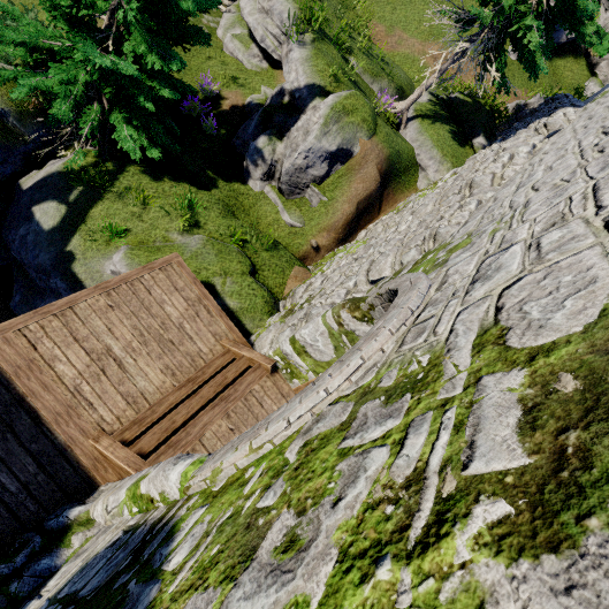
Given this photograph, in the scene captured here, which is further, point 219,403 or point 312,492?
point 219,403

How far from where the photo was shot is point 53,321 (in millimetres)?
5450

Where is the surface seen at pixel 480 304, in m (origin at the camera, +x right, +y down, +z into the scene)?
(1.07, 0.00, 2.18)

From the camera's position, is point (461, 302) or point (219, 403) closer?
point (461, 302)

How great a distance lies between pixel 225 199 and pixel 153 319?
16.5 ft

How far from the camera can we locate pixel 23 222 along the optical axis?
8.94 meters

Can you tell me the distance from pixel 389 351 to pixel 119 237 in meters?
8.21

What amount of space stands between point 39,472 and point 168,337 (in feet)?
7.97

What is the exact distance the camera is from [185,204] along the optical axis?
9.45 meters

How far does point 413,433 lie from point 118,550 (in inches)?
108

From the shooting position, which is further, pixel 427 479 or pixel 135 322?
pixel 135 322

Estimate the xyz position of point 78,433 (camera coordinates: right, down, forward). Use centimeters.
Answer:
(-294, 169, 502)

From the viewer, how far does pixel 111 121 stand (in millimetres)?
8814

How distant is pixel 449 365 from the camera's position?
1.75 metres

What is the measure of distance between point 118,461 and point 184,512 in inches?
108

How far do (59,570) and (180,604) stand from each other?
319 centimetres

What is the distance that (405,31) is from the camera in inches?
648

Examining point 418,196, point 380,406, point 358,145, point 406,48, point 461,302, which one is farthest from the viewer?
point 406,48

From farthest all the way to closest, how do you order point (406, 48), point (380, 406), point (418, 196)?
point (406, 48)
point (418, 196)
point (380, 406)

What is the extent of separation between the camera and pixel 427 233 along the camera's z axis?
633 centimetres

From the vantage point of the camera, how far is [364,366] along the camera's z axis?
2.60 m

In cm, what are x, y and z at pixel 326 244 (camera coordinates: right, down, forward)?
(65, -171, 1053)

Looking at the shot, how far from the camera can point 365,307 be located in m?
5.09
